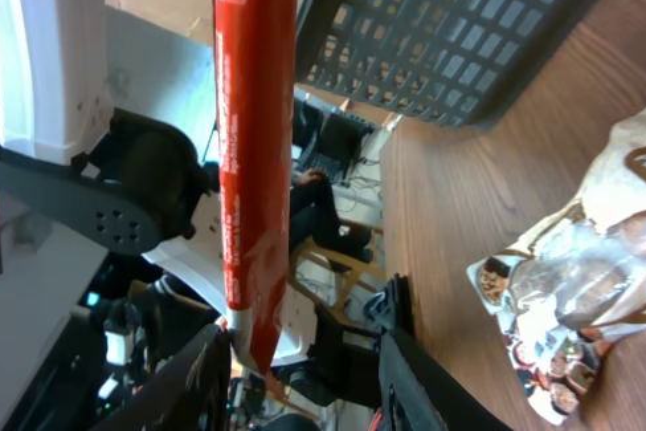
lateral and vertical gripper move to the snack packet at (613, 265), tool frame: right by 0.200 m, down by 0.091 m
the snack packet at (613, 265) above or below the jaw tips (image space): above
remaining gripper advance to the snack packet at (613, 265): 0.165 m
